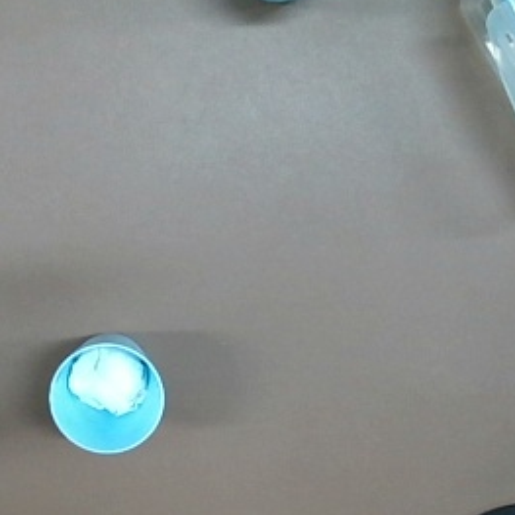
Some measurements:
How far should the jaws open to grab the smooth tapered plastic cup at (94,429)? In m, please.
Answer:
Roughly 0.082 m.
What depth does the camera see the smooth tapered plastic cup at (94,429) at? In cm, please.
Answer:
Roughly 55.2 cm.
